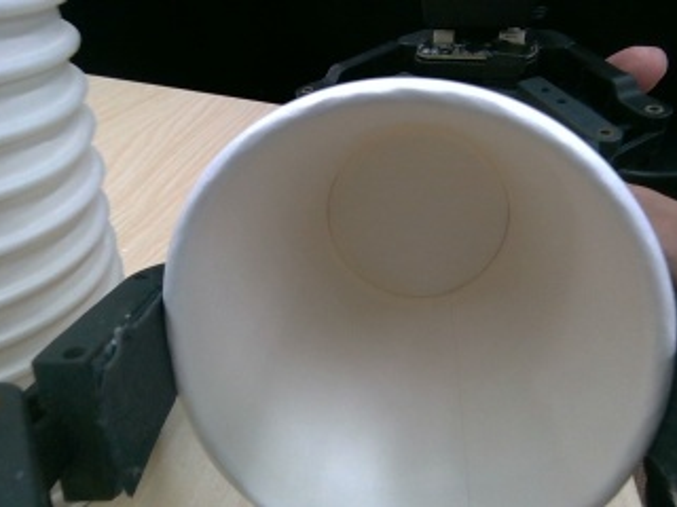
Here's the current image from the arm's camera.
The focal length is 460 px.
<question>Can you estimate how far point (618,252) is from the cup at (415,294) (meters)?</question>
<answer>0.063 meters</answer>
<question>Given the cup at (415,294) and point (403,476), return the one closer to the camera.</question>
<answer>point (403,476)</answer>
<question>i need the depth for point (276,486)
(Unit: meters)</question>
<answer>0.081 meters</answer>
<question>the depth at point (111,273) (meters)?</question>
<answer>0.150 meters</answer>
<question>From where this photo was taken, how far away is point (587,328) (meters)?</question>
<answer>0.080 meters</answer>
<question>Is point (618,252) more distant from the camera than 0.03 meters? Return a boolean.</question>
<answer>true</answer>
